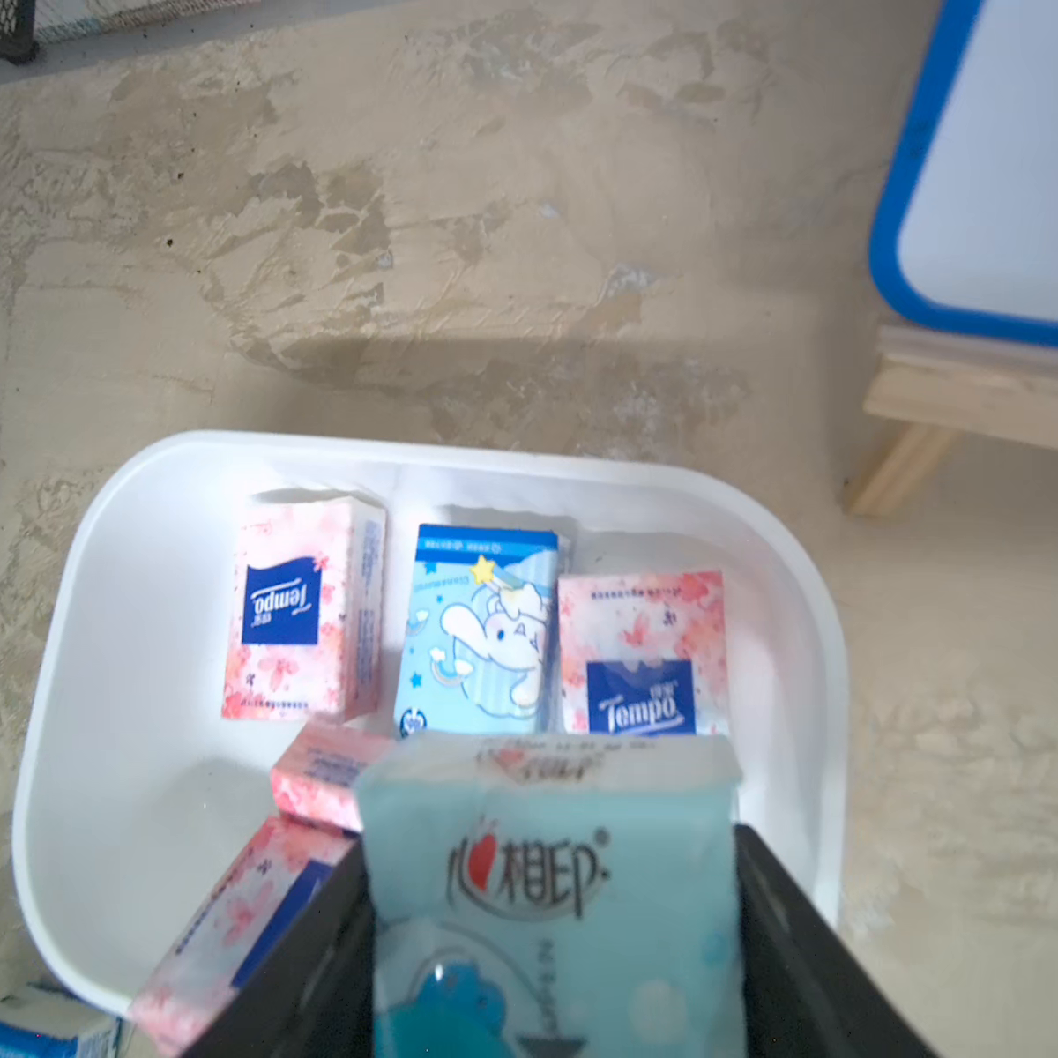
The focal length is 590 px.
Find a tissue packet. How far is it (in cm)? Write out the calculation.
Position in the image: (550, 850)
Endpoints: (370, 894), (737, 894)
Size in the image = 737 - 370 = 367 px
Physical size ≈ 4.7 cm
Distance = focal length · physical size / size in the image = 590 · 4.7 / 367 = 7.6 cm
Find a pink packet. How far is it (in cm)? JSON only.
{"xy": [327, 755], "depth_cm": 19.5}
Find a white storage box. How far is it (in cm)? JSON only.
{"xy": [145, 780], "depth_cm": 22.7}
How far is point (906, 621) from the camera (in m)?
0.199
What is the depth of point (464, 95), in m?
0.273
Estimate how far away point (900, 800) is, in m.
0.193
